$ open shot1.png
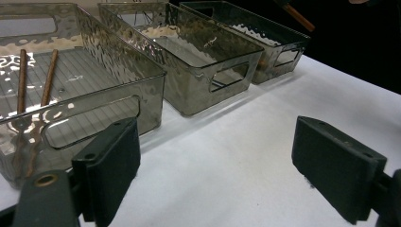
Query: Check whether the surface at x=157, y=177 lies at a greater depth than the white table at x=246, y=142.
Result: no
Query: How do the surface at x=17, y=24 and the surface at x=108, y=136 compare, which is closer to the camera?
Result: the surface at x=108, y=136
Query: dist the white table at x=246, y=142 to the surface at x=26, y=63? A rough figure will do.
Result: about 34 cm
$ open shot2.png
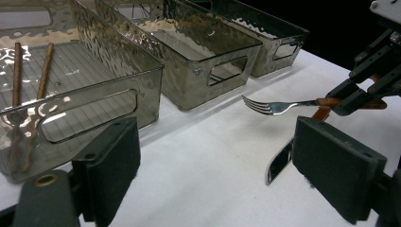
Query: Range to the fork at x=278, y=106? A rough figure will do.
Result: about 26 cm
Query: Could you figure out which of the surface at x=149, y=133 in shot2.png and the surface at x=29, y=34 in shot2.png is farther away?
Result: the surface at x=29, y=34 in shot2.png
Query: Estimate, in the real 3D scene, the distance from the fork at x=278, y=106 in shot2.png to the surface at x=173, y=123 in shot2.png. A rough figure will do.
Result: about 13 cm
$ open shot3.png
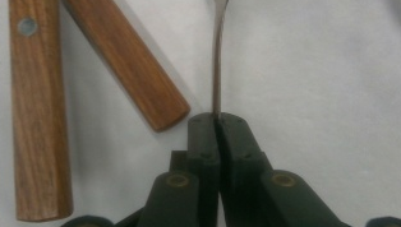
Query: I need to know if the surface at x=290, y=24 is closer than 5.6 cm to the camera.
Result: no
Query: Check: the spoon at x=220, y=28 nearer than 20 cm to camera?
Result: yes
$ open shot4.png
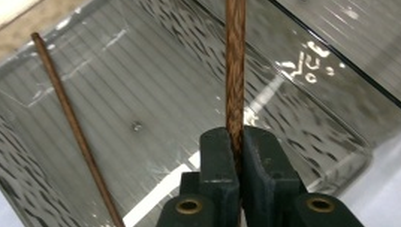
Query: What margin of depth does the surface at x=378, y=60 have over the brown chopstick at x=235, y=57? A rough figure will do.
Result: about 18 cm
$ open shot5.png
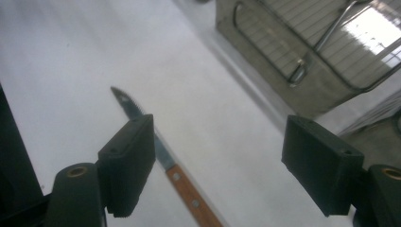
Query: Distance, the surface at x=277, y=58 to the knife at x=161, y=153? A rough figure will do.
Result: about 13 cm
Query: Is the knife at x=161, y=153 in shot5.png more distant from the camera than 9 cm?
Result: yes
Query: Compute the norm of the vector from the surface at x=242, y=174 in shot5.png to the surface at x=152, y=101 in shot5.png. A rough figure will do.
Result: about 11 cm
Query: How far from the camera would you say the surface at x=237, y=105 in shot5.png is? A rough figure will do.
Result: about 21 cm
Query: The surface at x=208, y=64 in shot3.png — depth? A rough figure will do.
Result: about 11 cm
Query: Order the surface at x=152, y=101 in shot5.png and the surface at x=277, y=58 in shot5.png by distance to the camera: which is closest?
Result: the surface at x=277, y=58 in shot5.png
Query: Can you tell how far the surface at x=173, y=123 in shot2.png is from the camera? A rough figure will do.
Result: about 26 cm
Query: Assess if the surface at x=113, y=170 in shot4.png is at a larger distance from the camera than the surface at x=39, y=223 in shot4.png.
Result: yes
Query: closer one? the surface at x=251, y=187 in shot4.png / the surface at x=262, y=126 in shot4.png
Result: the surface at x=251, y=187 in shot4.png
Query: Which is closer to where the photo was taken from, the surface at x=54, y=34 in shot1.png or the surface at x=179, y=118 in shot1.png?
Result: the surface at x=179, y=118 in shot1.png
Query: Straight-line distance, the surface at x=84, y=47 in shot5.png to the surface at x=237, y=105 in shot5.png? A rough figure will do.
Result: about 19 cm
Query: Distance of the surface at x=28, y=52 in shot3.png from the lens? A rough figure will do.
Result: about 8 cm
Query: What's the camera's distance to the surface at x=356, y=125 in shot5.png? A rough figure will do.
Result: about 19 cm
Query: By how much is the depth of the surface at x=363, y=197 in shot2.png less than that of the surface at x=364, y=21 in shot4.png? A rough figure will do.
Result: 22 cm
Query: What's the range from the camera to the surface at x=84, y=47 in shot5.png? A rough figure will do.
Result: about 24 cm
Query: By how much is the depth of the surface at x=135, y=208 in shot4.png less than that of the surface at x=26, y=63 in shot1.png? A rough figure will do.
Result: 8 cm
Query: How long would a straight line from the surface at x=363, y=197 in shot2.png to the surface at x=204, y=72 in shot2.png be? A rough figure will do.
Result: about 21 cm
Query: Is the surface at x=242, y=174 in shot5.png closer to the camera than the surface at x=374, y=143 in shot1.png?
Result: yes
